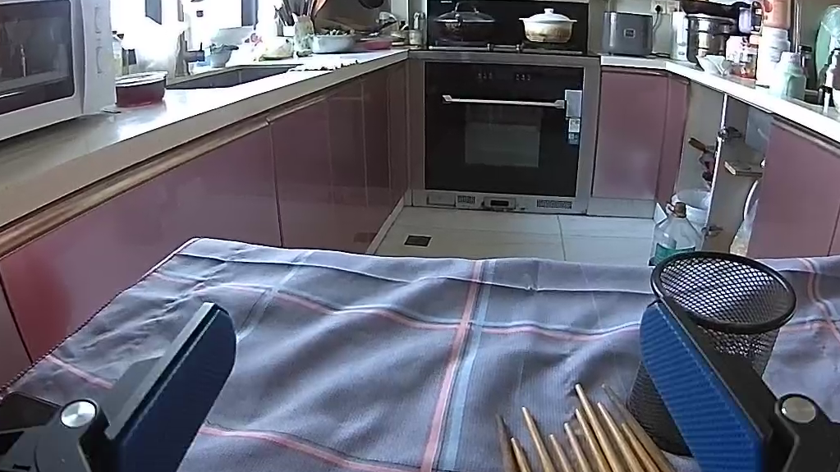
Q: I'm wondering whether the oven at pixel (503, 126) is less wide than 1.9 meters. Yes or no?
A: yes
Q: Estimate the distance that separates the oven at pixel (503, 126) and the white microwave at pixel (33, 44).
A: 2.06 meters
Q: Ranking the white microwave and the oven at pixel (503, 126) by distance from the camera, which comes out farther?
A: the oven
